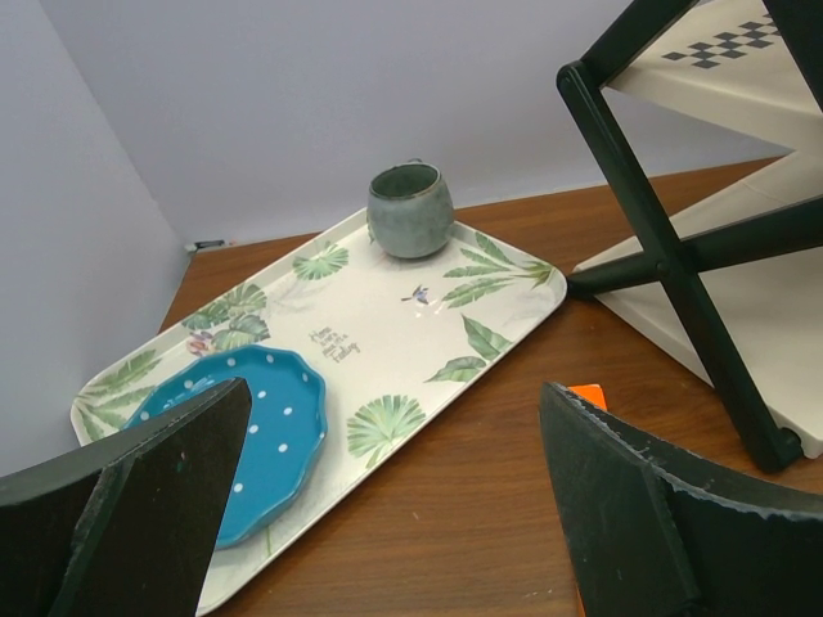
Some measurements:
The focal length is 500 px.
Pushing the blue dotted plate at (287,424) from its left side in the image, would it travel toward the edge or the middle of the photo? the middle
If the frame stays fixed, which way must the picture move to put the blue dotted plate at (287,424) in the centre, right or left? right
